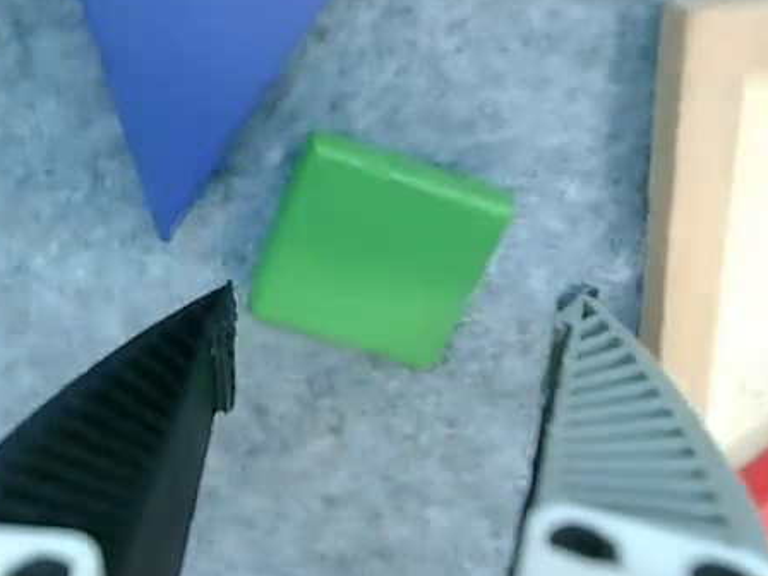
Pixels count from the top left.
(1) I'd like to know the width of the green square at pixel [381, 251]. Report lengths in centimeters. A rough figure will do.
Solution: 4
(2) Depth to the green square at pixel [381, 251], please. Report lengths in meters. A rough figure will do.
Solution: 0.13
